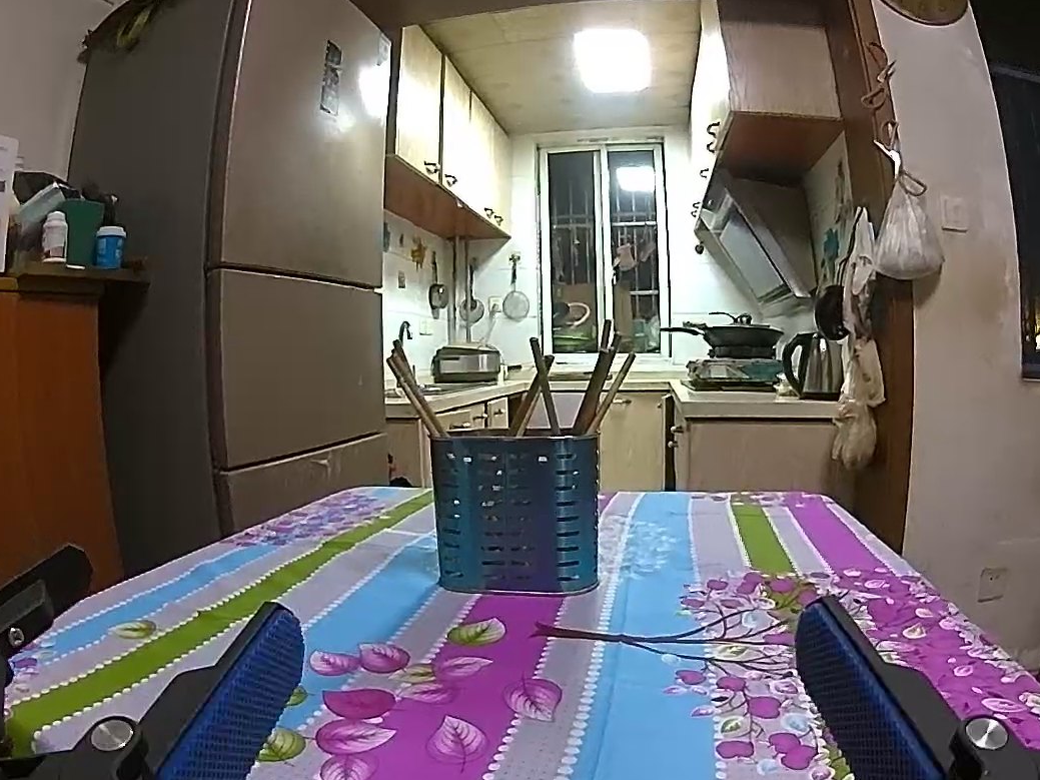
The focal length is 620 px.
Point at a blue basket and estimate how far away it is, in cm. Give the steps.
Position in the image: (517, 503)
Endpoints: (435, 511), (597, 511)
Apparent size = 597 - 435 = 162 px
Real size ~ 14.2 cm
Distance = focal length * real size / apparent size = 620 * 14.2 / 162 = 54.3 cm
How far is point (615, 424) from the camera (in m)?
3.20
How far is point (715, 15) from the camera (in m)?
1.64
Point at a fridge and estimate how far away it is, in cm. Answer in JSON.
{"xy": [234, 132], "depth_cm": 89.7}
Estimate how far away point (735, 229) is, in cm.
251.8
